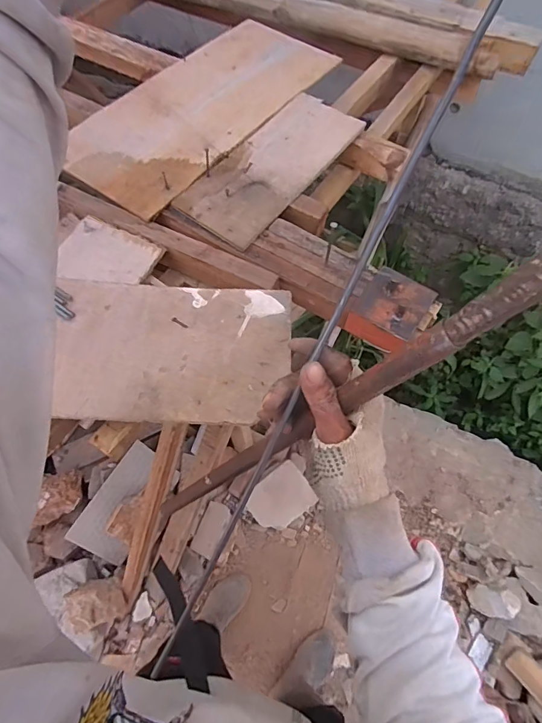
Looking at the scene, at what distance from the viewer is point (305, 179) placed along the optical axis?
2.313ft

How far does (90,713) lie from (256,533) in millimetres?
1191

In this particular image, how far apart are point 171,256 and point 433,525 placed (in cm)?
124.9

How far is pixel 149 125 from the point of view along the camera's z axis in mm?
756

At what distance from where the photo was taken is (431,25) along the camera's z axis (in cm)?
98.8

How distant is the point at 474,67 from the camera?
0.942m

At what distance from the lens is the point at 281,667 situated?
3.954 feet

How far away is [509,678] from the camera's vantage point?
1.182m

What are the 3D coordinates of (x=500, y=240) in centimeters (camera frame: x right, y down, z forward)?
(84.7, -44.8, 157.1)

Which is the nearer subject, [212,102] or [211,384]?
[211,384]

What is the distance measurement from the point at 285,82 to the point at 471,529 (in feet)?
4.573

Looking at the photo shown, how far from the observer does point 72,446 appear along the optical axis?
4.202ft

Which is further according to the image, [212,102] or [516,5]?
[516,5]

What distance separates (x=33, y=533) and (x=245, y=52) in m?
1.394

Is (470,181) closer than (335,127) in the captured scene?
No

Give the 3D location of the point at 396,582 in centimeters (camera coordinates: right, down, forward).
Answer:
(9.5, 16.8, 32.3)

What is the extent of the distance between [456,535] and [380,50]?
140.6 cm

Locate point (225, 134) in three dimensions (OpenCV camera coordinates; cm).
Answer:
(-8.0, -39.8, 74.6)

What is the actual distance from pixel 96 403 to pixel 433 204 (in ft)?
5.026

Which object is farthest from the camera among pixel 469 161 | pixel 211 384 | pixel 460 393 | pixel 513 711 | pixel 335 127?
pixel 460 393

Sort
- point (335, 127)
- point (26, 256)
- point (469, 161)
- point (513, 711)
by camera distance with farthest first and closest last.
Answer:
point (469, 161) → point (513, 711) → point (335, 127) → point (26, 256)

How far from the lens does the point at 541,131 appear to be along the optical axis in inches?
54.70

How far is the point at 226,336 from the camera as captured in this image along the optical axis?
571mm
